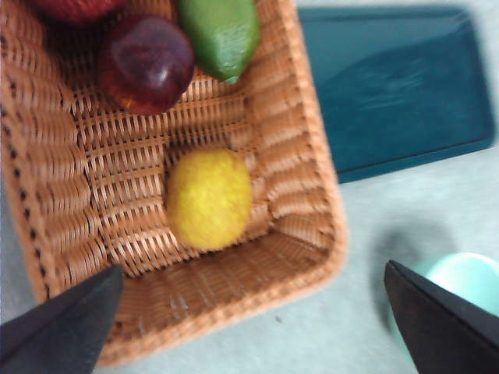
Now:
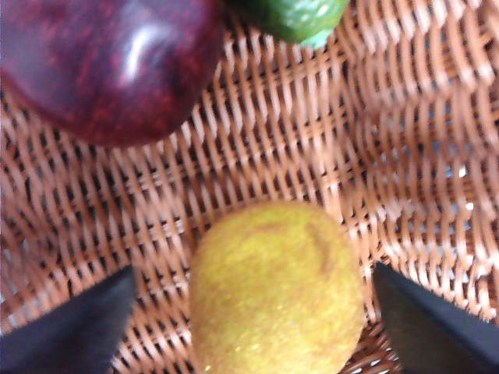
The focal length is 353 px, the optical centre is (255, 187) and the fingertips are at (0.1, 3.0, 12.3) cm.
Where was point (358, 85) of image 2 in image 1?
[251, 109]
